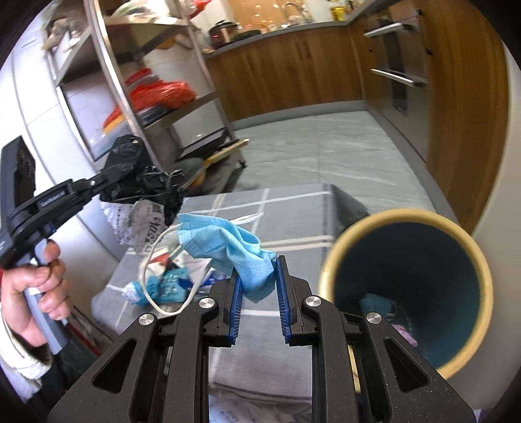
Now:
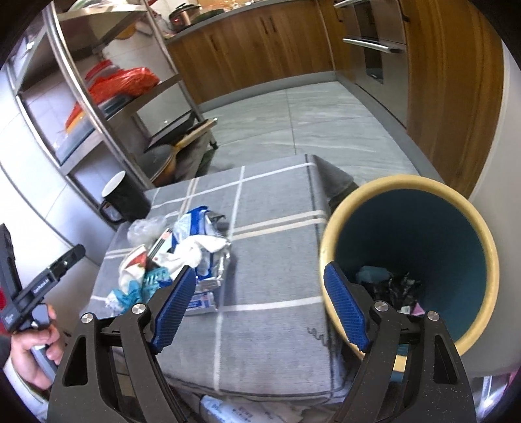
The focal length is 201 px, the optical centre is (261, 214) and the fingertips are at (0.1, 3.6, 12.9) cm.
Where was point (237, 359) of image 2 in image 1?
[235, 356]
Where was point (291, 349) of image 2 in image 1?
[284, 354]
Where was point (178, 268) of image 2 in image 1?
[198, 270]
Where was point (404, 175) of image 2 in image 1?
[415, 209]
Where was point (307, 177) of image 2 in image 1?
[323, 204]
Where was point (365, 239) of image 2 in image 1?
[370, 267]
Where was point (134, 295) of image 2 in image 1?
[151, 289]
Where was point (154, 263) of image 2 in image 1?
[174, 264]
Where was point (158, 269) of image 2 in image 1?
[177, 269]
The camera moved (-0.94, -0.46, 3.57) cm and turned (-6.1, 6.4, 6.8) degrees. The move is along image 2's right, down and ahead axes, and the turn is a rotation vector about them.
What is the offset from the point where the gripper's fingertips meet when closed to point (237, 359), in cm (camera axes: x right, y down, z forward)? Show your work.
Match in image 1: (235, 356)
Lens distortion: significant, but it mostly cancels in the depth
Without the rotation = (235, 356) rotated by (6.1, -6.4, -6.8) degrees = (229, 331)
Parallax in y = 331 - 359 = -28 px
Pixels from centre = 331 - 214 = 117 px
Depth = (focal length * move down - pixels from centre * move ahead) / parallax = (201 * (-0.46) - 117 * 3.57) / (-28) = (-92.46 - 417.69) / (-28) = -510.15 / (-28) = 18.2 cm
Right of the camera ~ -2.7 cm
Down from the camera ~ 16.4 cm
From the fingertips = (right, down, depth) - fingertips = (-2.7, 16.4, 18.2) - (0.1, 3.6, 12.9) = (-2.8, 12.8, 5.3) cm
Between the fingers? no
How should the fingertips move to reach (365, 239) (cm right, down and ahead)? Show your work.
Match in image 1: (370, 267)
Lens distortion: too large to triangulate
Depth by eye ~ 29.4 cm
Right of the camera ~ 17.0 cm
Down from the camera ~ 4.1 cm
From the fingertips = (right, down, depth) - fingertips = (17.0, 4.1, 29.4) - (0.1, 3.6, 12.9) = (16.9, 0.5, 16.5) cm
Between the fingers? no
